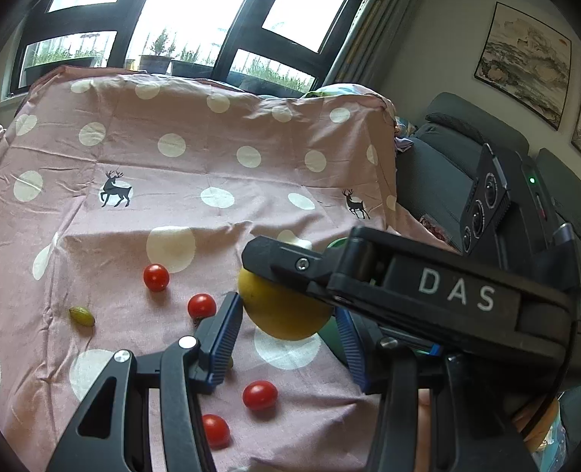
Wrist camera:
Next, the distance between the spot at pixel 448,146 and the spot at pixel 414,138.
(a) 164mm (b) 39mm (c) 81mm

(a) 164mm

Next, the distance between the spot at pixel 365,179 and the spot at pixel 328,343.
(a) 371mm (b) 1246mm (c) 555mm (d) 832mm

(c) 555mm

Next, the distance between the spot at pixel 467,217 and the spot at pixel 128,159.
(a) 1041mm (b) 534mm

(b) 534mm

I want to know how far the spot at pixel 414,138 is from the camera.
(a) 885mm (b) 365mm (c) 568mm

(a) 885mm

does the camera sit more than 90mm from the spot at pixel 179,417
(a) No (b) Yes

(a) No

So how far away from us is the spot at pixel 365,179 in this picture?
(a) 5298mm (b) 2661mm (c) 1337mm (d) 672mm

(d) 672mm

